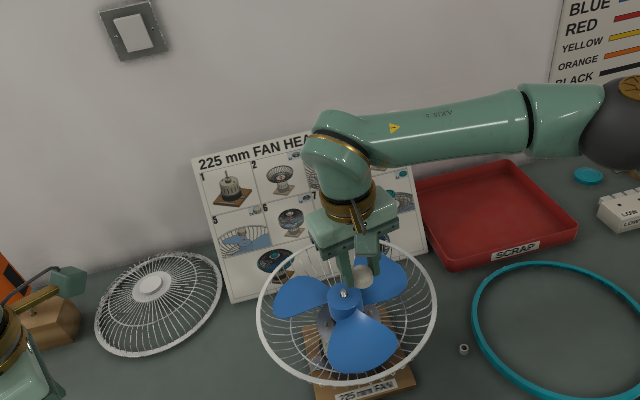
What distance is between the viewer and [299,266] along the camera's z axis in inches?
34.26

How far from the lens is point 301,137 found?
838mm

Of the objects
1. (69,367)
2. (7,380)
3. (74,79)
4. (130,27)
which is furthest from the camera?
(69,367)

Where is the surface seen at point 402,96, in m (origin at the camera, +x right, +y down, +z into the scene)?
(0.175, -0.220, 0.909)

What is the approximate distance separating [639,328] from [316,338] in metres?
0.54

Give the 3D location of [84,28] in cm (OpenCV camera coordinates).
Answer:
(-39.3, -28.6, 71.4)

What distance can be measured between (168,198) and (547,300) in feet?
2.57

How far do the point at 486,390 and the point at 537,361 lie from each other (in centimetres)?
10.0

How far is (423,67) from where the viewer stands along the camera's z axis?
0.88 m

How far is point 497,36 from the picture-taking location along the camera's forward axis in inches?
34.33

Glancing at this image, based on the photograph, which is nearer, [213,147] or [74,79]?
[74,79]

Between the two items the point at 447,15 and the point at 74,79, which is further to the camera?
the point at 447,15

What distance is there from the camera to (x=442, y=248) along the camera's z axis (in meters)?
0.90

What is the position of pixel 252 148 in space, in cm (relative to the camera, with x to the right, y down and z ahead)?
(-13.1, -10.0, 83.2)

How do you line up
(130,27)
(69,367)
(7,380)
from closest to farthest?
1. (7,380)
2. (130,27)
3. (69,367)

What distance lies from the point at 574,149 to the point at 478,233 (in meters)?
0.50

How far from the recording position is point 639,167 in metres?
0.41

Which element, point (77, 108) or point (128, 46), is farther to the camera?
point (77, 108)

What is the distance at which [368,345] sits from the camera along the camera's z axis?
1.914 ft

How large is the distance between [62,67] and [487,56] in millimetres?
814

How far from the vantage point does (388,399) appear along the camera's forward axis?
67.4cm

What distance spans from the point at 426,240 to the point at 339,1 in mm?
511

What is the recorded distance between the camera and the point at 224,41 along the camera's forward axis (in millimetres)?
771
